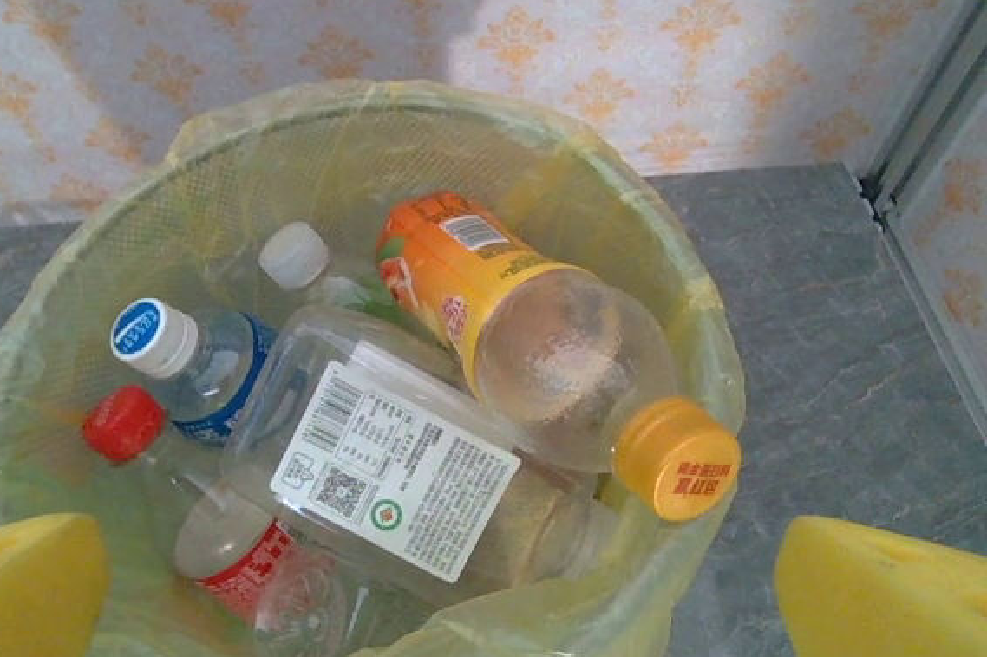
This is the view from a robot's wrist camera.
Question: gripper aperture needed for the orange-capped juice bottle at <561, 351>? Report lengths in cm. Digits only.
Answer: 5.8

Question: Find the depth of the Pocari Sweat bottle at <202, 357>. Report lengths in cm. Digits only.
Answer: 30.7

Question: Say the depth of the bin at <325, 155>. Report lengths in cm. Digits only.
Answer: 32.7

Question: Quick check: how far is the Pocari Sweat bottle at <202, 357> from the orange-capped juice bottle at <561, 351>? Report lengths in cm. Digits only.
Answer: 17.2

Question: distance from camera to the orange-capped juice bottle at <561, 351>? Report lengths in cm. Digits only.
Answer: 21.7

